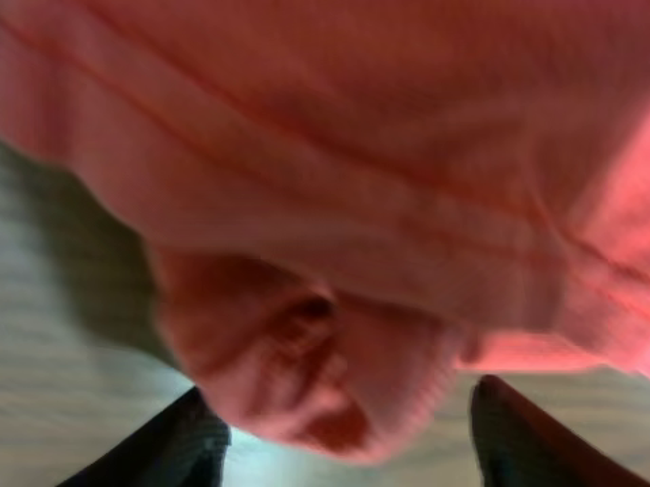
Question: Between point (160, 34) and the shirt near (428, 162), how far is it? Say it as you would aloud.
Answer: five centimetres

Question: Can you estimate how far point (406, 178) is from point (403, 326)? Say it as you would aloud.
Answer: three centimetres

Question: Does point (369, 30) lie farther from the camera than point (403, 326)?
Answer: nope

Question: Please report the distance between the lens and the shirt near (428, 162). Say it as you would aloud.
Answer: eight centimetres

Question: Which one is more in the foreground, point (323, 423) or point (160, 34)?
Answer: point (160, 34)

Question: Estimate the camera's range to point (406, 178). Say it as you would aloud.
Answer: eight centimetres

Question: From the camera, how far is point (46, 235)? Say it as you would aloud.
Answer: eight centimetres

